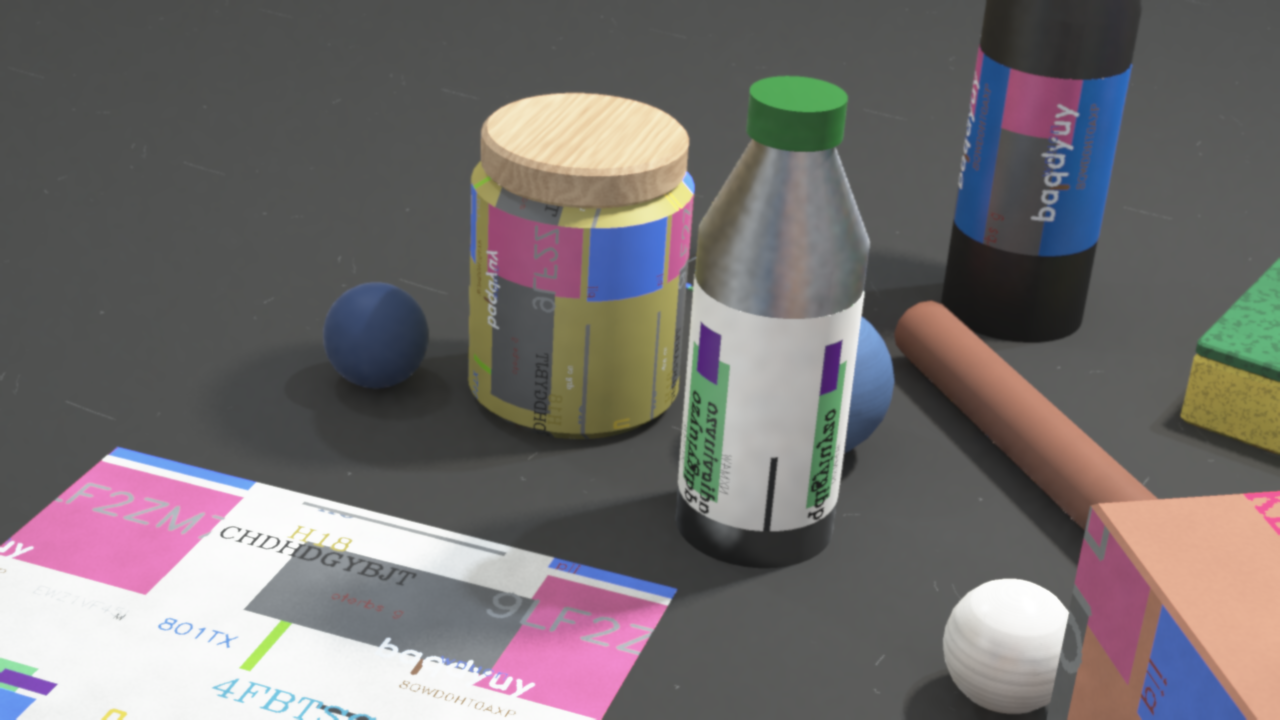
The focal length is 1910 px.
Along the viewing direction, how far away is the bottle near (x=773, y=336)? 59.3cm from the camera.
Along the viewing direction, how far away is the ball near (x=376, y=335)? 70.0cm from the camera.
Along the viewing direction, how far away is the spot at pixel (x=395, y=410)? 71.1cm from the camera.
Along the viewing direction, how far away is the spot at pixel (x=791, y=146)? 57.5cm from the camera.
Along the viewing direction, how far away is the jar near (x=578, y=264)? 66.0cm from the camera.
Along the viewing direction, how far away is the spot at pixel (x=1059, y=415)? 68.6cm from the camera.
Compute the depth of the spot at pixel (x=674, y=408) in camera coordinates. Depth: 72.4cm.
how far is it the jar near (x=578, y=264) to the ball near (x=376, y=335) That's roughly 8.9cm.
